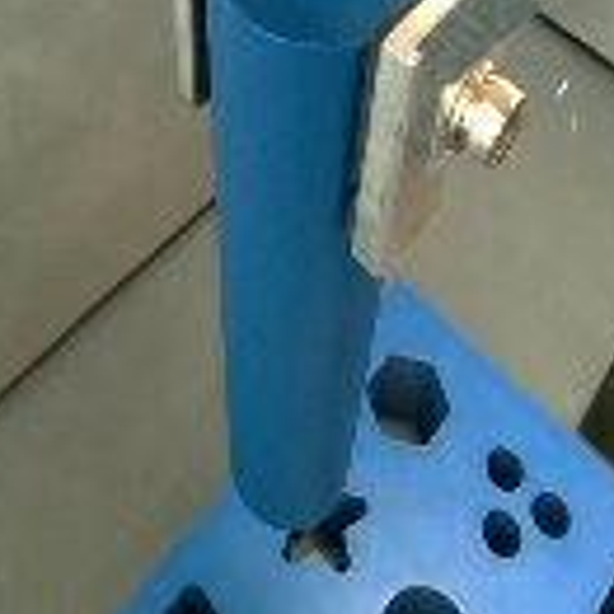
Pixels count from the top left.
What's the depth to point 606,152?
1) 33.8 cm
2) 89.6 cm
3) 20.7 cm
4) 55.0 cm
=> 4
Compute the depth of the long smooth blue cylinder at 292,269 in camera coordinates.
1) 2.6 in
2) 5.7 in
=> 2
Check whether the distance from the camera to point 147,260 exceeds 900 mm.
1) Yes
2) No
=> 2
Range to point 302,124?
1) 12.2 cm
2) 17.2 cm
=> 1
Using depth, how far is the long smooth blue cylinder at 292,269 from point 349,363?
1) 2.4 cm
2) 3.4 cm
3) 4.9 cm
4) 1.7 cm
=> 2
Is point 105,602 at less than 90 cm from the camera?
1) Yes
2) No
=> 1
